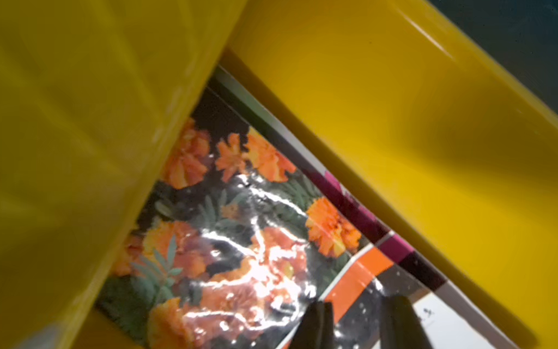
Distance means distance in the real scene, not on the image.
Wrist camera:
Query: How far is the point at (447, 65) from the point at (220, 202)?
Result: ~3.9 in.
Query: Checking: how far is the point at (422, 346) from my camera right now?
Result: ~3.3 in.
Query: Find how much deeper the point at (278, 302) is than the point at (452, 149) in this image.
Result: ~1.4 in.
